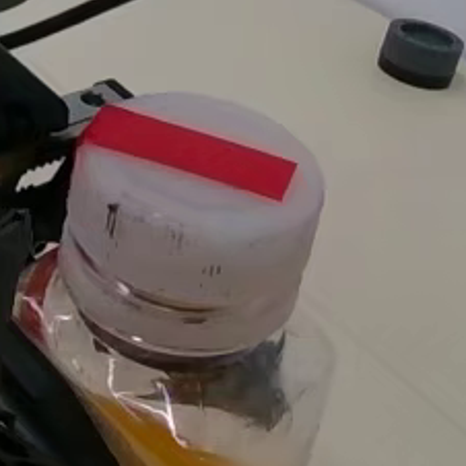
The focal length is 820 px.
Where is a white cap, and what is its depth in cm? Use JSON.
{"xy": [207, 258], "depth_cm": 10.5}
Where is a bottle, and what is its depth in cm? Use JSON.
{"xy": [161, 302], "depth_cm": 10.9}
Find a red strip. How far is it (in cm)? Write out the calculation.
Location: (135, 135)
Edges: (91, 122), (291, 181)
Span in the image = √((291 - 91)² + (181 - 122)²) = 209 px
Physical span ≈ 3.0 cm
Depth = focal length · physical span / span in the image = 820 · 3.0 / 209 = 11.8 cm
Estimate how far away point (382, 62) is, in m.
0.631
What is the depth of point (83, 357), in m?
0.121
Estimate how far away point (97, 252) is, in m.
0.111
